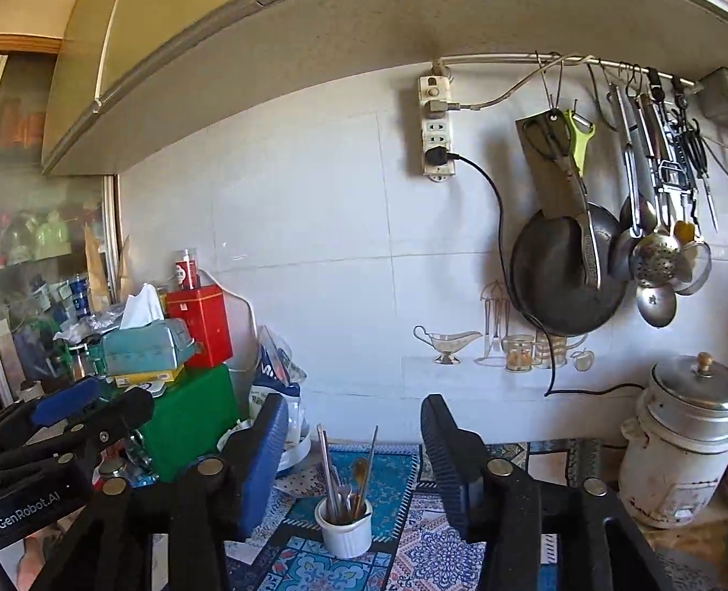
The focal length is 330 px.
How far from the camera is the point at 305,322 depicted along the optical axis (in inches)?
28.17

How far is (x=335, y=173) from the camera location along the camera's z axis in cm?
63.2

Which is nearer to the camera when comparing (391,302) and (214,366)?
(391,302)

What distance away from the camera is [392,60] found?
0.52m

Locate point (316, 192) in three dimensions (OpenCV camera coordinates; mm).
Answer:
(-96, -210, 653)

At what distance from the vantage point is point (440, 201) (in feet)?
1.91

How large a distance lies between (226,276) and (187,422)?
35.6 centimetres

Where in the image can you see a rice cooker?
[680,438]

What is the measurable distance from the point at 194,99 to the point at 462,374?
0.78 meters

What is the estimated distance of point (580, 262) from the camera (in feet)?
1.47

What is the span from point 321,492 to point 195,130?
0.92m

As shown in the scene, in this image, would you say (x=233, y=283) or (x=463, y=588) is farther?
(x=233, y=283)

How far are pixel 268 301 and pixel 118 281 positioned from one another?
18.86 inches

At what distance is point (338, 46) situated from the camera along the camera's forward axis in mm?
448

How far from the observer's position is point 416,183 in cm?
58.8

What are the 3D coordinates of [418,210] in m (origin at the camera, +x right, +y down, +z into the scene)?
(0.100, -0.157, 0.598)

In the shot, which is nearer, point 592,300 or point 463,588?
point 463,588

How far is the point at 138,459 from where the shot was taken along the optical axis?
514 millimetres
